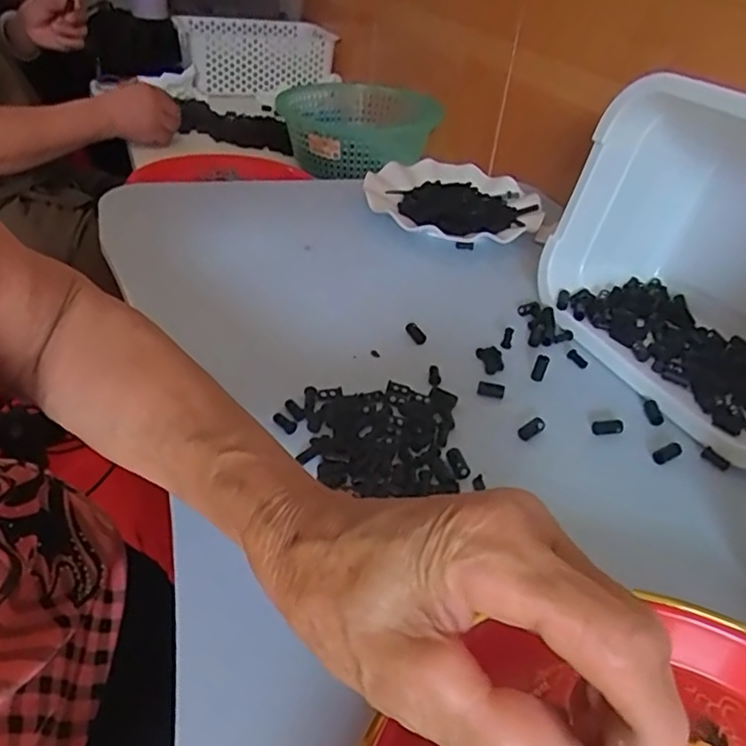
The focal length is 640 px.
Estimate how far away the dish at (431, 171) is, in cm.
67.2
